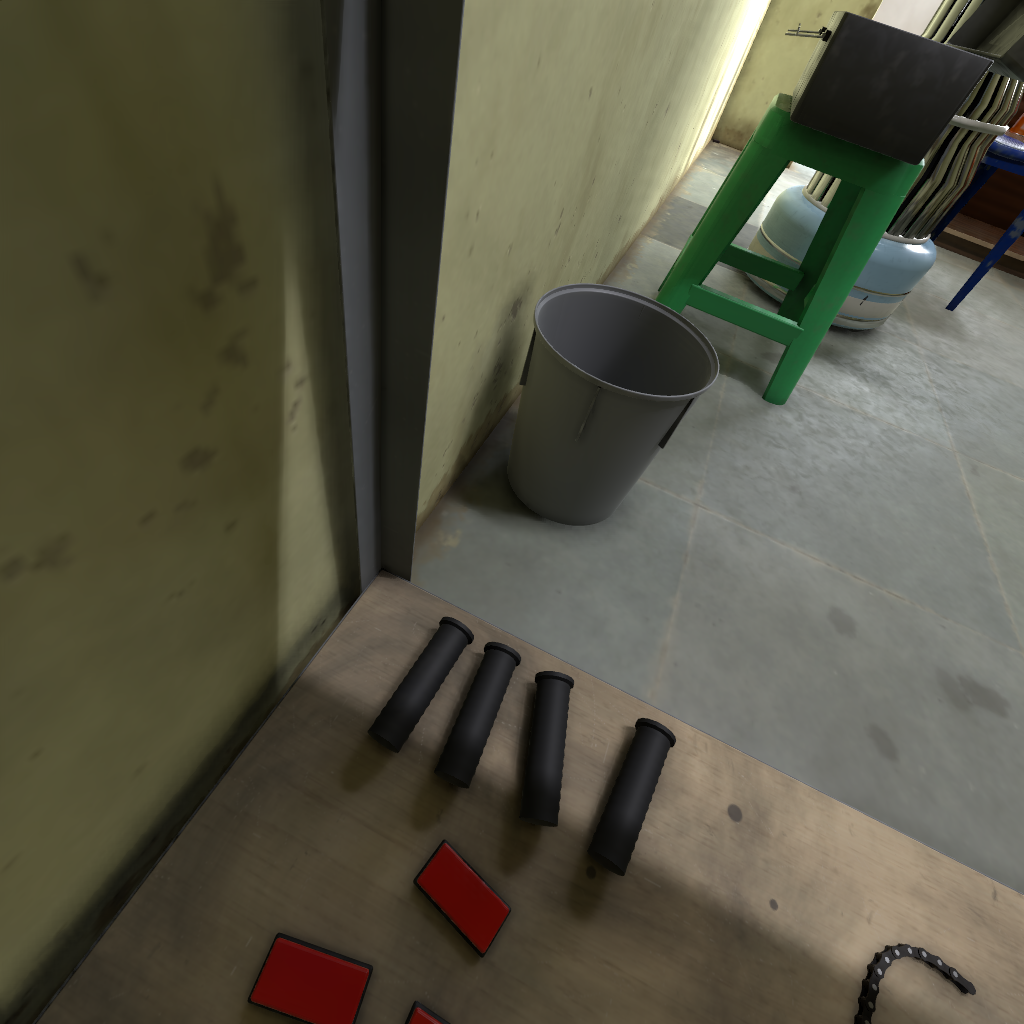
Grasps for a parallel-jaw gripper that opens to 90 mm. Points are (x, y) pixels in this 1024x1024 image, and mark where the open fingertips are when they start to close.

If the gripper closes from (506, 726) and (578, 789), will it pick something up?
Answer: Yes

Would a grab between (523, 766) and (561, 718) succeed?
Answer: No

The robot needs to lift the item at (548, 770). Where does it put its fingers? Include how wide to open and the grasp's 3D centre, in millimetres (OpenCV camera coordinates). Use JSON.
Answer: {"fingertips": [[514, 742], [569, 753]], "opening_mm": 51, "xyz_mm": [27, 211, 431]}

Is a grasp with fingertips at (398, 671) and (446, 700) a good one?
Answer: Yes

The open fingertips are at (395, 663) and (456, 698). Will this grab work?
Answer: Yes

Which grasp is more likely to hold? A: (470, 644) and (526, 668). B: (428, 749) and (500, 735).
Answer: B

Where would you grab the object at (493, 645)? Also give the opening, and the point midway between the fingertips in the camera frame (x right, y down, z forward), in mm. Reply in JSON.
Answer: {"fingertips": [[450, 702], [503, 726]], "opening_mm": 53, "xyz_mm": [-32, 184, 437]}

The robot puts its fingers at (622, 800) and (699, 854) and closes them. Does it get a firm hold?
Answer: No

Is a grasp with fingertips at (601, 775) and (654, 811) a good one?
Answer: Yes

